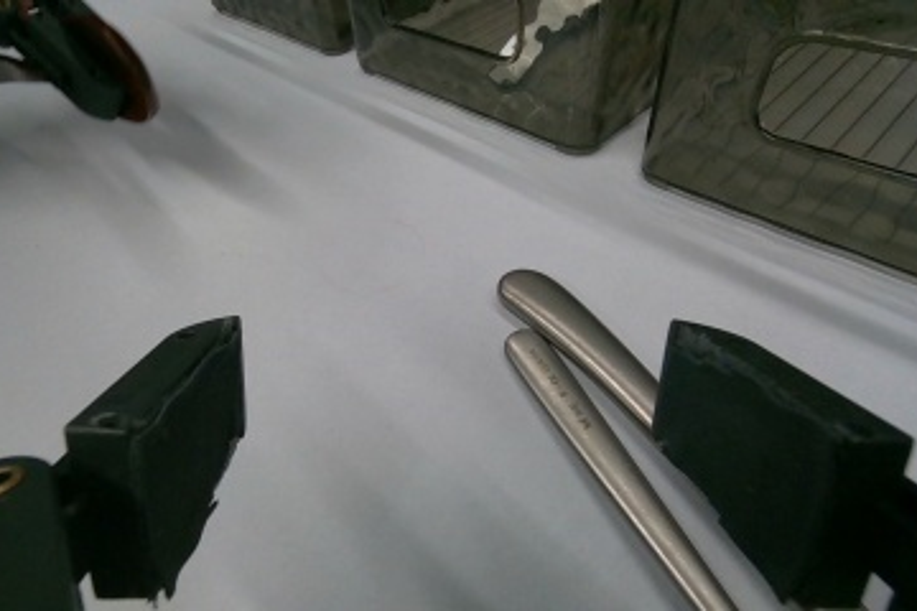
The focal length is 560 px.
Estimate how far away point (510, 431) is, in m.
0.148
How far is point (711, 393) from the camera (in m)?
0.076
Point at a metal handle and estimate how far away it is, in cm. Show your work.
Pixel: (536, 299)
Endpoints: (572, 358), (603, 323)
Size in pixels = sqrt((603 - 572)^2 + (358 - 323)^2) = 47 px
Actual size ≈ 1.4 cm
Distance = focal length * actual size / size in pixels = 560 * 1.4 / 47 = 16.7 cm
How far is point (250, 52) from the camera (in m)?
0.346
